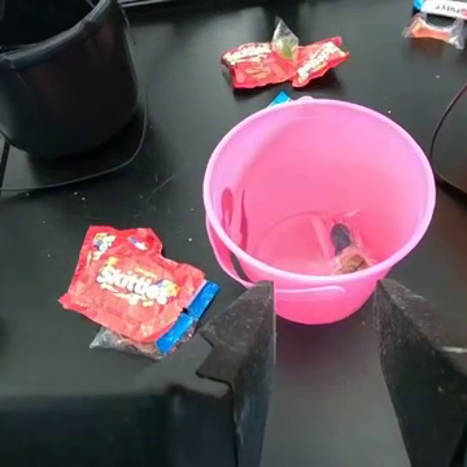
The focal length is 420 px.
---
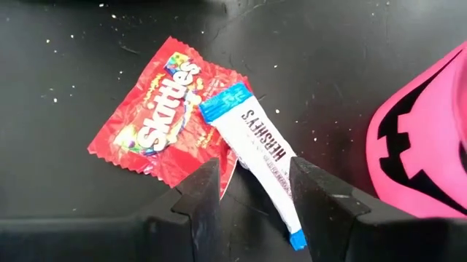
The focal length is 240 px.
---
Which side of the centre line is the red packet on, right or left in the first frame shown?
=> right
